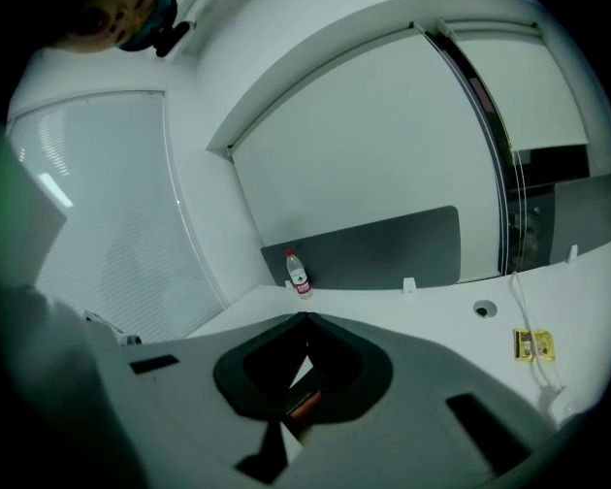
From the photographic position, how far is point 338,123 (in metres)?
0.494

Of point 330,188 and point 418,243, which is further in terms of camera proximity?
point 330,188

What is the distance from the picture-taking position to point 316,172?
2.063 ft

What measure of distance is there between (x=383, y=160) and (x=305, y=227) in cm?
48.7

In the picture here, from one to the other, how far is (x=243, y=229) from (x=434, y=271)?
1.022 metres

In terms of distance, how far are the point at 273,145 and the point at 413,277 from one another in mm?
886

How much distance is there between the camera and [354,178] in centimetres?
55.2

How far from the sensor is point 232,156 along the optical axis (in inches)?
35.63

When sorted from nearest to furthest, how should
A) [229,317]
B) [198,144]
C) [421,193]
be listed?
[421,193] → [229,317] → [198,144]

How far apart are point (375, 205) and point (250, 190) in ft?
2.551

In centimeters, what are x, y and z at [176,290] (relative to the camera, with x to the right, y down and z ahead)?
(-69.4, 25.4, 62.3)

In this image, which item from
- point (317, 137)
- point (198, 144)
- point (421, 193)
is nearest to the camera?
point (421, 193)

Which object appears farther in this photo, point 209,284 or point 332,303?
point 209,284

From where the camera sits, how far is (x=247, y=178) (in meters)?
0.887

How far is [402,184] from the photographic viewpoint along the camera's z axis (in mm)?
461

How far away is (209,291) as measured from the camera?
2.489 feet

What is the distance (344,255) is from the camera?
49.7 centimetres

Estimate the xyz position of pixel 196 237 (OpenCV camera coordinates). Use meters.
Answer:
(-0.632, -0.038, 0.730)

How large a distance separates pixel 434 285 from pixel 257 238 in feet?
3.327

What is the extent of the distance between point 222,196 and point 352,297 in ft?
3.159

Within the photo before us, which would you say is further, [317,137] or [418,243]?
[317,137]

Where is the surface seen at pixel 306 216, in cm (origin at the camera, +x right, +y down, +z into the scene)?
(0.7, -14.4, 74.5)

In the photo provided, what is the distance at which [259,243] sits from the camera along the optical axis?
40.36 inches
